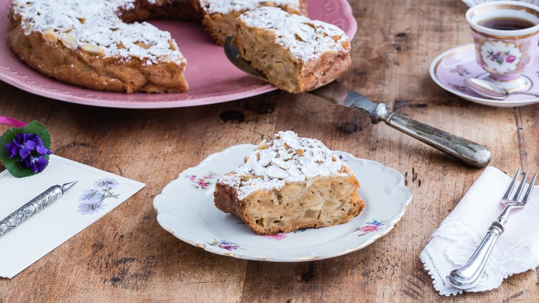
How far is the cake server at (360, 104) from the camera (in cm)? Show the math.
Edge pixels: (224, 48), (490, 159)
True span ≈ 24.1 cm
Span in the image = sqrt((490 - 224)^2 + (159 - 48)^2) = 288 px
Focal length ≈ 1250 px
Depth = focal length * true span / span in the image = 1250 * 24.1 / 288 = 104.6 cm
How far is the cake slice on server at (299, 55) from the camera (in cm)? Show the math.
Edge pixels: (233, 34), (347, 69)
True span ≈ 10.5 cm
Span in the image = sqrt((347 - 233)^2 + (69 - 34)^2) = 119 px
Depth = focal length * true span / span in the image = 1250 * 10.5 / 119 = 110.3 cm
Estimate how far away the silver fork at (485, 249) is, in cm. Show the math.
Edge pixels: (535, 172), (457, 289)
True span ≈ 10.1 cm
Span in the image = sqrt((535 - 457)^2 + (289 - 172)^2) = 141 px
Depth = focal length * true span / span in the image = 1250 * 10.1 / 141 = 89.5 cm
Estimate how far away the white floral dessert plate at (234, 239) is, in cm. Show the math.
Edge pixels: (156, 195), (402, 216)
True span ≈ 18.4 cm
Span in the image = sqrt((402 - 156)^2 + (216 - 195)^2) = 247 px
Depth = focal length * true span / span in the image = 1250 * 18.4 / 247 = 93.1 cm
